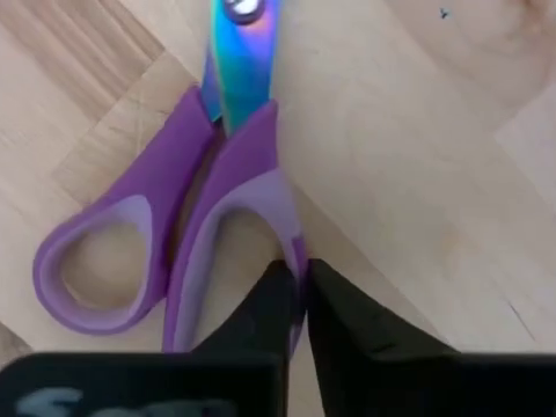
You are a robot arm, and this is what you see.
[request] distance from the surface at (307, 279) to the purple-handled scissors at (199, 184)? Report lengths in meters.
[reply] about 0.038 m
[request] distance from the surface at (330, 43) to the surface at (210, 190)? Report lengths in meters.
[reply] about 0.049 m
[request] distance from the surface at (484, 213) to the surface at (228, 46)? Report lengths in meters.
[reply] about 0.086 m
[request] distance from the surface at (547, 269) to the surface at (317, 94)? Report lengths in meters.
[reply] about 0.089 m
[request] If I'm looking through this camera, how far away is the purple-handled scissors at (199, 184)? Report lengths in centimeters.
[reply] about 10.1 cm
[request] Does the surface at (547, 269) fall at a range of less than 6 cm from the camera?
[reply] no
